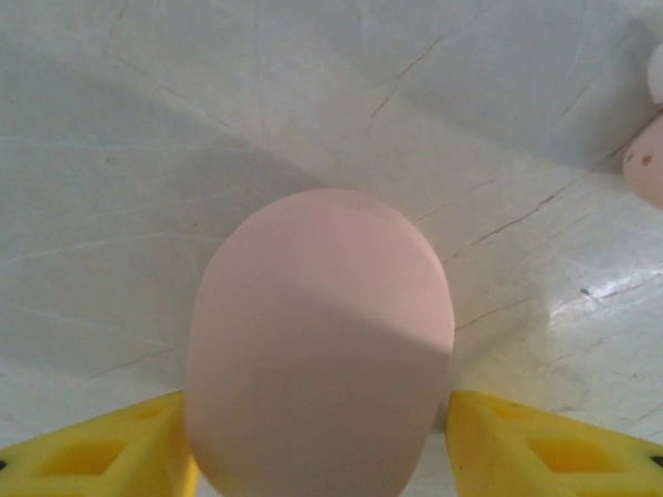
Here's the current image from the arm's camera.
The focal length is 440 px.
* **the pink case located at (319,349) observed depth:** 6.5 centimeters
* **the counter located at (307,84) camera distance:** 7.9 centimeters
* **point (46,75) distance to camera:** 8.3 centimeters
